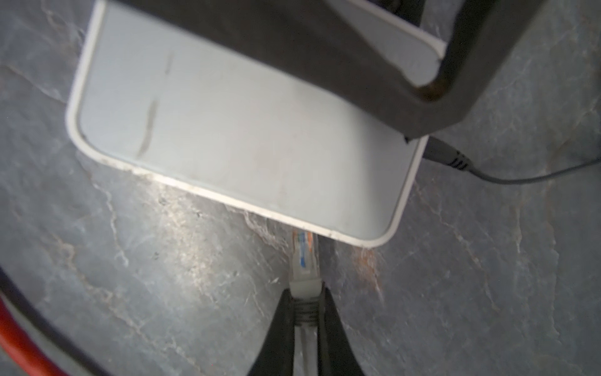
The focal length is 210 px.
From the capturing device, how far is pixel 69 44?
77 millimetres

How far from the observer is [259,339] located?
0.10 meters

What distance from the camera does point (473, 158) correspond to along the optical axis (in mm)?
102

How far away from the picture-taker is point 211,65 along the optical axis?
0.214 ft

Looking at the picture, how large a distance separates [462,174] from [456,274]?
0.163ft

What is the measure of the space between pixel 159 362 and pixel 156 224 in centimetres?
6.4

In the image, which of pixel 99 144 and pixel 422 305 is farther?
pixel 422 305

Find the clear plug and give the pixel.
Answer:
(302,257)

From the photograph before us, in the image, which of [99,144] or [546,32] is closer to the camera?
[99,144]

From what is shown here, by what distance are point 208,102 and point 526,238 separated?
16.5 cm

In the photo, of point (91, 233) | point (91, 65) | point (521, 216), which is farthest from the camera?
point (521, 216)

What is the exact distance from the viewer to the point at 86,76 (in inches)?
2.48

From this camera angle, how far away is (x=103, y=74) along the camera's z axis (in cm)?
6.3

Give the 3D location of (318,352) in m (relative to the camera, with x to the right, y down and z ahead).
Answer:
(0.004, 0.046, 0.061)

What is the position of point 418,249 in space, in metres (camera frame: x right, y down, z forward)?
(0.058, 0.032, 0.106)

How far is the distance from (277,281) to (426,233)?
7.7cm

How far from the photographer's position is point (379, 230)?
7.6cm

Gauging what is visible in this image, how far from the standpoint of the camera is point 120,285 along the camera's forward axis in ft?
0.30
